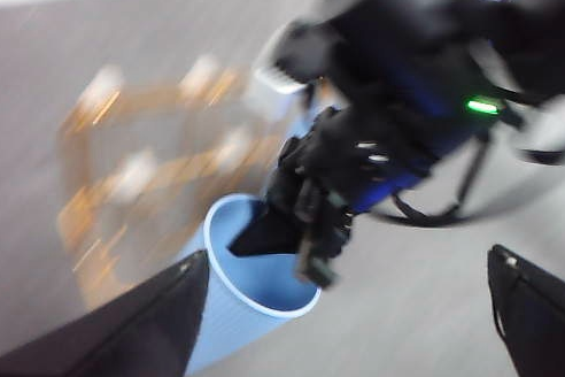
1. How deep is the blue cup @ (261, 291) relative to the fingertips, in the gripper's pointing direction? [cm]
Close to 22 cm.
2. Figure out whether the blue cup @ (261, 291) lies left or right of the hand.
Left, no doubt.
